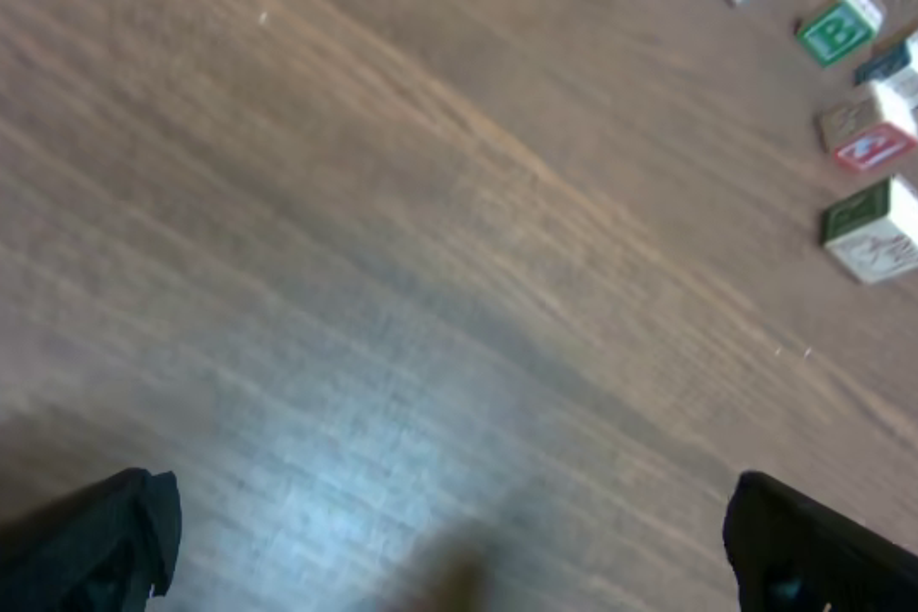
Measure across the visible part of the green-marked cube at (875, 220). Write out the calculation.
Physical span ≈ 4.0 cm
Endpoints: (860, 190), (901, 272)
Span in pixels = √((901 − 860)² + (272 − 190)²) = 92 px
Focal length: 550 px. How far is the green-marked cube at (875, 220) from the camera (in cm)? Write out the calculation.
Depth = focal length × physical span / span in pixels = 550 × 4.0 / 92 = 23.9 cm
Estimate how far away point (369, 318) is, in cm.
14.0
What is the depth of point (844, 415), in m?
0.211
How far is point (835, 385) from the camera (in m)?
0.216
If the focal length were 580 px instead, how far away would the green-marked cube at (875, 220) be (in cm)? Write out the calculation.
Depth = focal length × physical span / span in pixels = 580 × 4.0 / 92 = 25.2 cm
